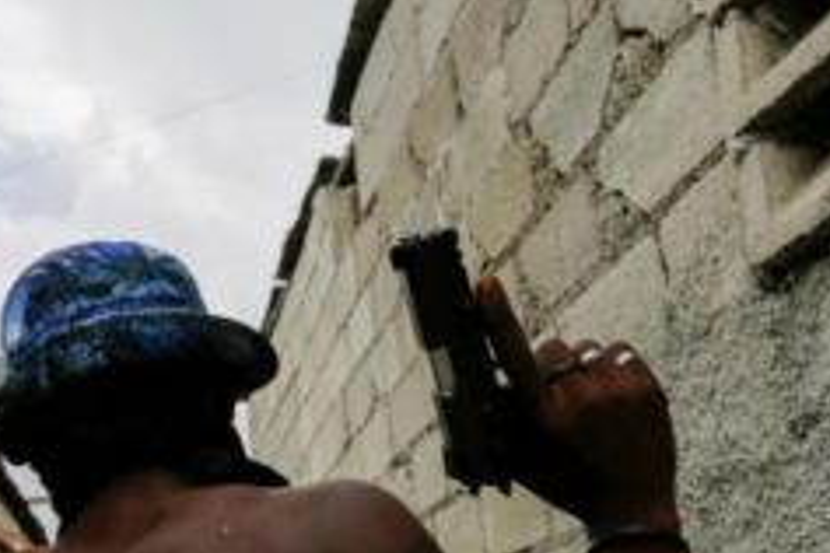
the black pistol @ <457, 358> actual length (centimeters): 19.3
